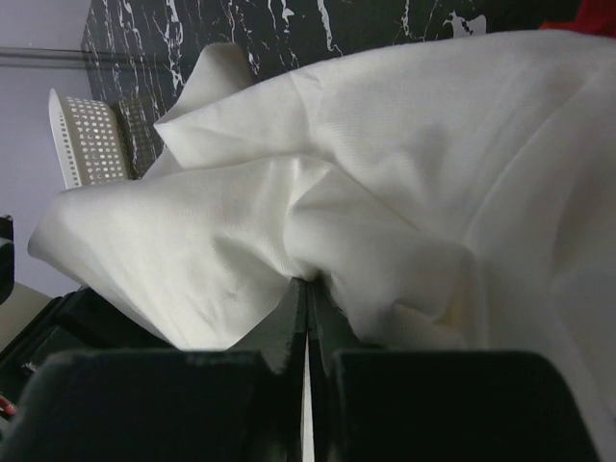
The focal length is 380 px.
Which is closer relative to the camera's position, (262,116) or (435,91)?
(435,91)

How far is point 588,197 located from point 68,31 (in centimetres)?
92.4

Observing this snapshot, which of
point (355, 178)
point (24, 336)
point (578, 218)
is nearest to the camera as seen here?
point (578, 218)

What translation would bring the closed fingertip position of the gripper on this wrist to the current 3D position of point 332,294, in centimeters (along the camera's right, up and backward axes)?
(0.8, 0.0, 2.7)

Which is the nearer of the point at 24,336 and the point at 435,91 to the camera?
the point at 435,91

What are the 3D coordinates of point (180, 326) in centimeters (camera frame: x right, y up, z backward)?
(-6.0, -4.2, -17.3)

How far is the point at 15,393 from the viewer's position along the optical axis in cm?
16.6

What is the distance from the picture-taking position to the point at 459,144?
131 millimetres

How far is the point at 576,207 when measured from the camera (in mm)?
116

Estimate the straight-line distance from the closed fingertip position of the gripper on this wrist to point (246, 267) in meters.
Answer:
0.025

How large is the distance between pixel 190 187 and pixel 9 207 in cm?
81.4

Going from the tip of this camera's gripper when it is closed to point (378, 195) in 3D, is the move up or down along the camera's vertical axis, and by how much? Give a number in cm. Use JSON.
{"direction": "up", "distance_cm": 3.4}

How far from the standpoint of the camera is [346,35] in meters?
0.221

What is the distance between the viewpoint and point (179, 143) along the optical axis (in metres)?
0.182

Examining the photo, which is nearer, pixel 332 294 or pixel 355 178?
pixel 332 294

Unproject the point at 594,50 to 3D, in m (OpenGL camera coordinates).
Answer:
(0.086, 0.056, -0.113)

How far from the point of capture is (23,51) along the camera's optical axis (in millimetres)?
760

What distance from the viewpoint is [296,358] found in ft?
0.241

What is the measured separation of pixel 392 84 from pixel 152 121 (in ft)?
1.567

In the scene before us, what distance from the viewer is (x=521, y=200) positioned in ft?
0.393

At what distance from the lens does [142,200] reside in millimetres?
170

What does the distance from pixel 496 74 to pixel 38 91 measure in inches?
37.49

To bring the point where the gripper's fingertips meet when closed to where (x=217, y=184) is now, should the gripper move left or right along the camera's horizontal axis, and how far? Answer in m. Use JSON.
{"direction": "left", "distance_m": 0.038}

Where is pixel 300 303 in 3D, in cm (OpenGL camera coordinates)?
(-0.3, -2.0, -11.2)

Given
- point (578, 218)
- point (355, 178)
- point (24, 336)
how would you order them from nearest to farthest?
point (578, 218), point (355, 178), point (24, 336)

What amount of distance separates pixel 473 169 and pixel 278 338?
8.9 centimetres

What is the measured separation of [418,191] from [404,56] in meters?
0.050
